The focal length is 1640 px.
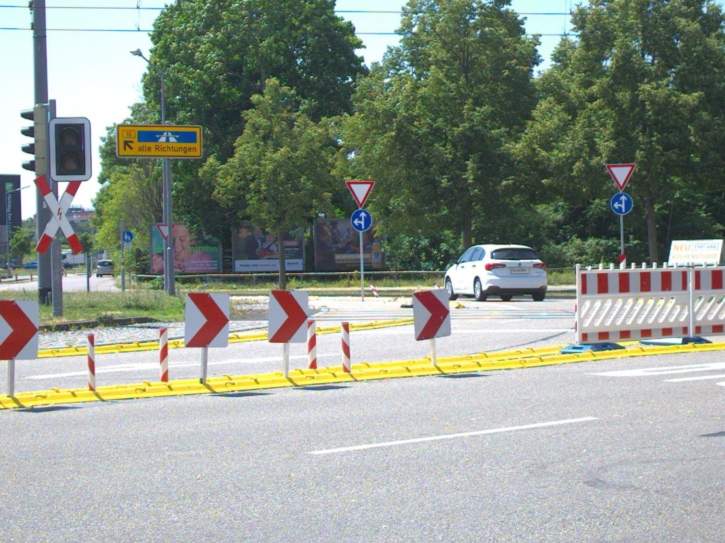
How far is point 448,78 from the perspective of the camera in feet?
198

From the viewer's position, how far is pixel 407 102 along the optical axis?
60.3 m

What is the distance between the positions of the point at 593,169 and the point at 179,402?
1625 inches

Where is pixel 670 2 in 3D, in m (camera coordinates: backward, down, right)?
(-55.26, -9.01, 10.35)

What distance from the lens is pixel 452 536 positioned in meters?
8.18

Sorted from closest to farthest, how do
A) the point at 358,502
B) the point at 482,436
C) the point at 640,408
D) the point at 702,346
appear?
the point at 358,502, the point at 482,436, the point at 640,408, the point at 702,346

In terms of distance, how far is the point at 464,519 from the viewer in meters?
8.56

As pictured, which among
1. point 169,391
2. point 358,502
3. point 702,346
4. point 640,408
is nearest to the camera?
point 358,502

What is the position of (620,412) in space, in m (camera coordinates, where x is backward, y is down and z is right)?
(-13.57, 1.16, 2.12)

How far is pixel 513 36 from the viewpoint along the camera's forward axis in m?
61.6

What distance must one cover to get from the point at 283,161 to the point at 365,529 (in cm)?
5960

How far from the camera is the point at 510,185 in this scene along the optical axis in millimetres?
60448

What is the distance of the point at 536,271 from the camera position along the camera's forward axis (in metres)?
40.9

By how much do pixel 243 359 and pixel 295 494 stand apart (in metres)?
9.43

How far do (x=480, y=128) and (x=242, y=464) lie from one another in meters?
49.9

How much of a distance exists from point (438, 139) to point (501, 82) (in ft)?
21.5

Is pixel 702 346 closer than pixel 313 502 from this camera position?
No

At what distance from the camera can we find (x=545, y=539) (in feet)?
26.7

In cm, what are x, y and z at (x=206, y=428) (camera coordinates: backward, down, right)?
(-1245, 118, -118)

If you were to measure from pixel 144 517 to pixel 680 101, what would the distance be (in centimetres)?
4728

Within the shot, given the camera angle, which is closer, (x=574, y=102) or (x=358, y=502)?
(x=358, y=502)

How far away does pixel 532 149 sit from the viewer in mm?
57487

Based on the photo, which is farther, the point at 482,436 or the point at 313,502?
the point at 482,436
